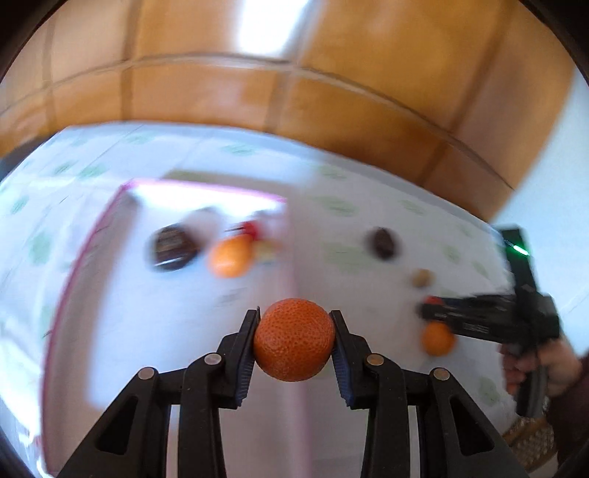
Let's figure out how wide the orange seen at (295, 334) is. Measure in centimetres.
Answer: Maybe 3.4 centimetres.
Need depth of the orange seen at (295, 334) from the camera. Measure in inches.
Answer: Around 3.6 inches.
